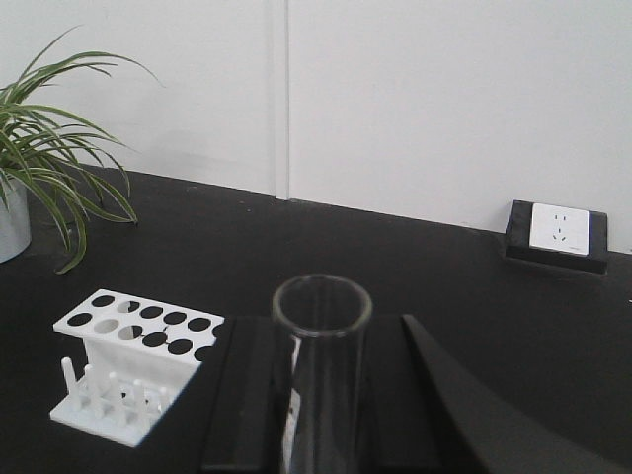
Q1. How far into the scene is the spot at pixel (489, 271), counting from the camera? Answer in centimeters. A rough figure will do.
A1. Roughly 78 cm

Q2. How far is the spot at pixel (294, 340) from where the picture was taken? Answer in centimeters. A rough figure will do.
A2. Roughly 9 cm

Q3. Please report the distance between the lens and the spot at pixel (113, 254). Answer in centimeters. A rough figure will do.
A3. Roughly 79 cm

